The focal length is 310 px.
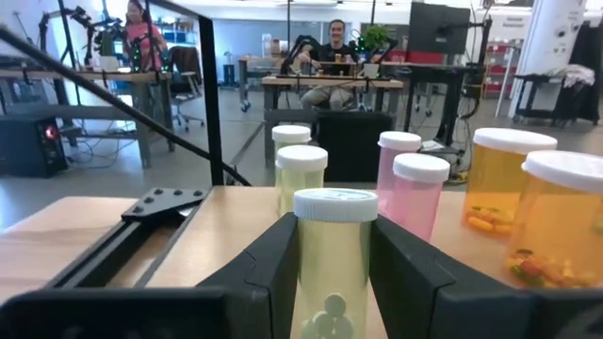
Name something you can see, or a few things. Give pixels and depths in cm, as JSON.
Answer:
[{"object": "yellow bottle", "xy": [334, 259], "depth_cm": 9.5}]

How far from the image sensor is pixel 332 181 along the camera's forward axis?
2.65 m

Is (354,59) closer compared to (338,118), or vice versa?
(338,118)

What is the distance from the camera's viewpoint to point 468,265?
186 mm

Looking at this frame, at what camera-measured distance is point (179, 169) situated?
287.4 cm

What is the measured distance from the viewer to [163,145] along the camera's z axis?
3.44 metres

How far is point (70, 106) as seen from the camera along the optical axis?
2805 millimetres

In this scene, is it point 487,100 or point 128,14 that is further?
point 487,100

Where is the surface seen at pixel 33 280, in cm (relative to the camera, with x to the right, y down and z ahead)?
(-20.0, 7.9, 22.3)

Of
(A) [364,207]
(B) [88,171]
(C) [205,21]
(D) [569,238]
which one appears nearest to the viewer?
(A) [364,207]

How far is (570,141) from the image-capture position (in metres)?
3.79

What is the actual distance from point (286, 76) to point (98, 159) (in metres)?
2.10

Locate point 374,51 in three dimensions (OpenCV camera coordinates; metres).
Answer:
(0.638, -1.102, 2.759)

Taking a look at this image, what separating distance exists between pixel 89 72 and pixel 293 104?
1948 millimetres

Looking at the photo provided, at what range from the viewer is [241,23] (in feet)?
15.64

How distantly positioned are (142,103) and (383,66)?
2.33 meters

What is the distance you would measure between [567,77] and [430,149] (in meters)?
3.02

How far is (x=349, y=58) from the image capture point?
2.86 m
